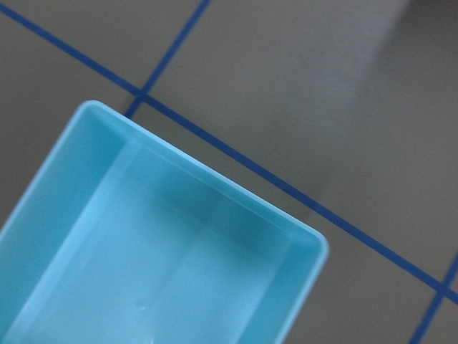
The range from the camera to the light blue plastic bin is 15.0 in.
